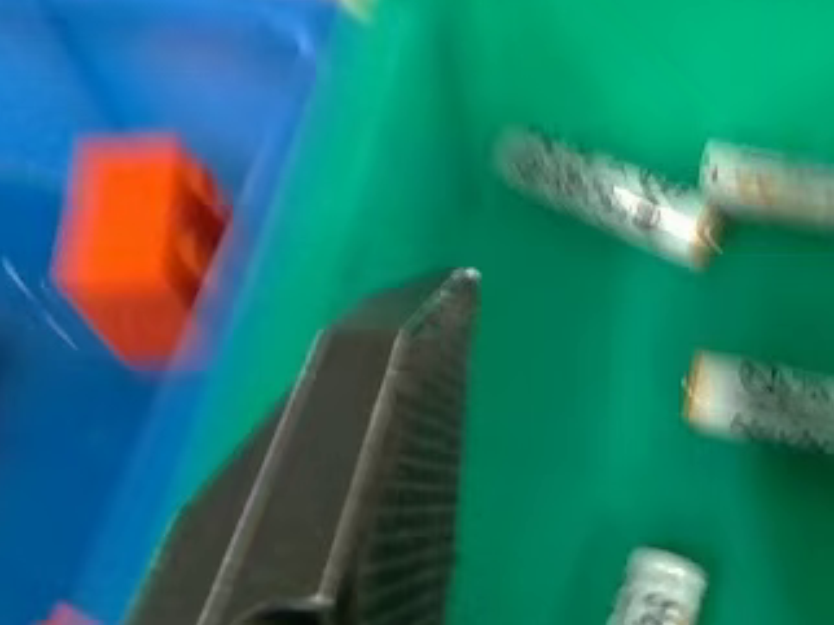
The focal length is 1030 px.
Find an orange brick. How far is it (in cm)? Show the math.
Pixel: (141, 232)
Edge pixels: (94, 331), (171, 139)
Size in the image = √((171 − 94)² + (331 − 139)²) = 207 px
Real size ≈ 3.8 cm
Distance from the camera = focal length × real size ÷ size in the image = 1030 × 3.8 ÷ 207 = 18.9 cm
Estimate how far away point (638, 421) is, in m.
0.20
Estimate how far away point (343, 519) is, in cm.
6.1
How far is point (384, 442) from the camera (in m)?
0.07
